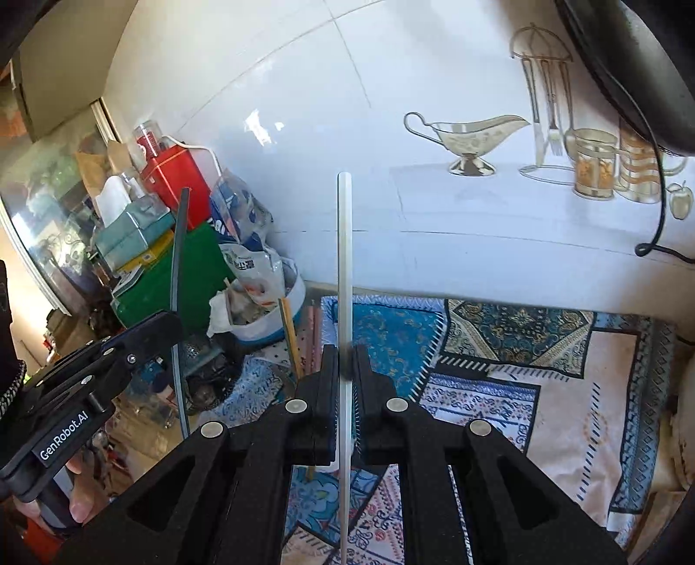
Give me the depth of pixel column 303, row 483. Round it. 30 cm
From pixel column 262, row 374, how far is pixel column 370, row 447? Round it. 46 cm
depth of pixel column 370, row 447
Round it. 7 cm
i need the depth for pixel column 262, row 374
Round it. 48 cm
